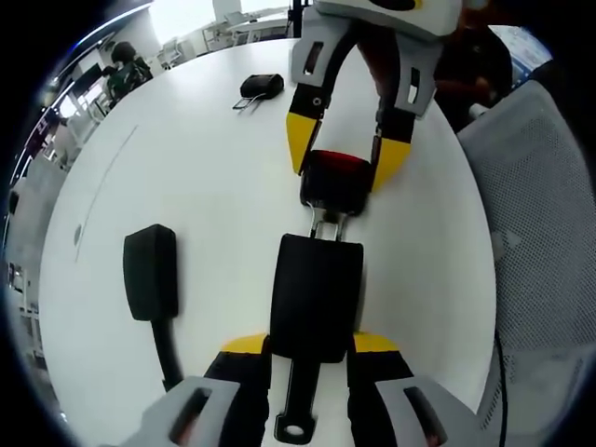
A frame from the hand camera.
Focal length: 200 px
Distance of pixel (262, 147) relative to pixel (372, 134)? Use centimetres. approx 11.7 cm
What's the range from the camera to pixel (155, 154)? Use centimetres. Approximately 19.3 cm.
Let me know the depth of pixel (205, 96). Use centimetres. 23.4 cm or so.
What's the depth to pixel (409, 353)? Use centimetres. That's 11.3 cm.
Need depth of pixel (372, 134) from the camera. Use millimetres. Somewhere near 182 mm.
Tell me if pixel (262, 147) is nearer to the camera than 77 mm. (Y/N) N
